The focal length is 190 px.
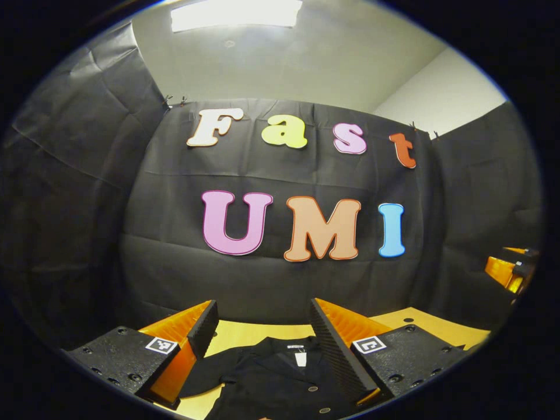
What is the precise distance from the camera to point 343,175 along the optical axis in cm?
81.4

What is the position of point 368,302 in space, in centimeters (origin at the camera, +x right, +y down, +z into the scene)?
(41.2, 47.1, 67.2)

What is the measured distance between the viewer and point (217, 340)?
431 mm

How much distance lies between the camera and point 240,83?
176.0cm

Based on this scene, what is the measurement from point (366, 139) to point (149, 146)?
3.970ft

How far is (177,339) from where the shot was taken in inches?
2.71

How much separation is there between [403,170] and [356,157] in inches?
12.22

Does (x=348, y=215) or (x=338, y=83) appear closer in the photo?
(x=348, y=215)

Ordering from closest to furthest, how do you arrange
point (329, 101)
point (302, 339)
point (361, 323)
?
point (361, 323), point (302, 339), point (329, 101)

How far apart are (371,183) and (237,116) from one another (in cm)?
81.0

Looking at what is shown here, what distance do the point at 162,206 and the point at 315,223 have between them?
2.260 ft

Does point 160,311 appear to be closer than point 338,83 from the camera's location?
Yes

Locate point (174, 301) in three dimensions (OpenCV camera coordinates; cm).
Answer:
(-44.8, 45.3, 61.3)

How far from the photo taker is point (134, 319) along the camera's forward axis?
0.539m

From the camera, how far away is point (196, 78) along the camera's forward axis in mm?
1553

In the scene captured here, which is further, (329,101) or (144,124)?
(329,101)

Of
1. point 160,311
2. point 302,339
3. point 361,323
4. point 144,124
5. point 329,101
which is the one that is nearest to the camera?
point 361,323

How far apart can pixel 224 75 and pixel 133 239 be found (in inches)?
87.61

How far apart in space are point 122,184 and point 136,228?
0.247m

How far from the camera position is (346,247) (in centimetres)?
73.4

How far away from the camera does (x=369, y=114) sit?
0.952 meters

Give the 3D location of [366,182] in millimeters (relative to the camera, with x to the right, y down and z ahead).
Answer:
(414, -147, 811)

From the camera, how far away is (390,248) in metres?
0.727
